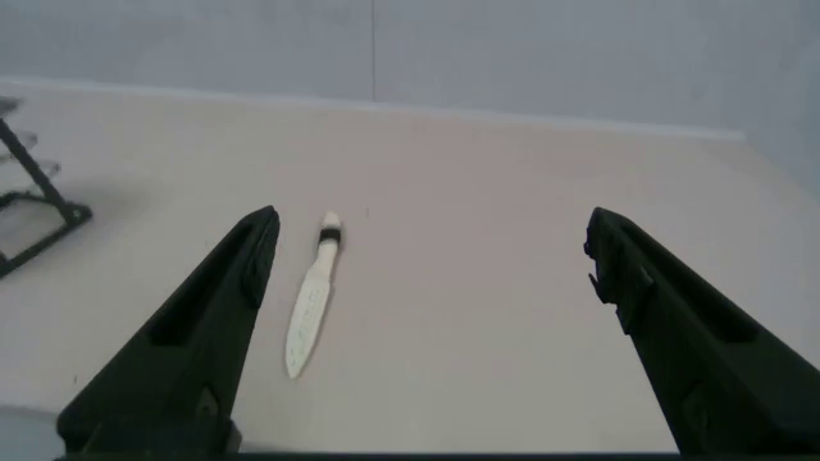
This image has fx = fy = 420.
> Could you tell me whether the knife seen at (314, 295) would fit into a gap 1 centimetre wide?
nope
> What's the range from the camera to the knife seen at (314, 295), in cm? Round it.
37 centimetres
